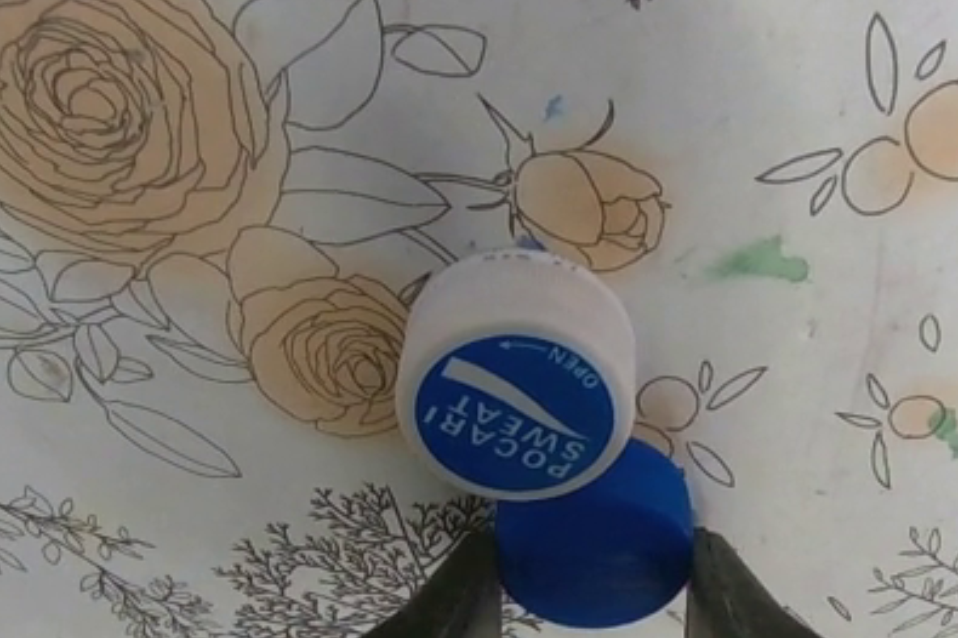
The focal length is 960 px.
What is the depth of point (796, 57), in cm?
10.5
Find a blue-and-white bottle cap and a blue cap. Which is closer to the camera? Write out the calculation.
Blue-and-white bottle cap: pixel (517, 352), depth ≈ 11.1 cm
Blue cap: pixel (592, 559), depth ≈ 13.6 cm
Comparison: 11.1 < 13.6
Closer: blue-and-white bottle cap
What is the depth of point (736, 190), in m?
0.12
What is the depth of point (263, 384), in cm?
13.1
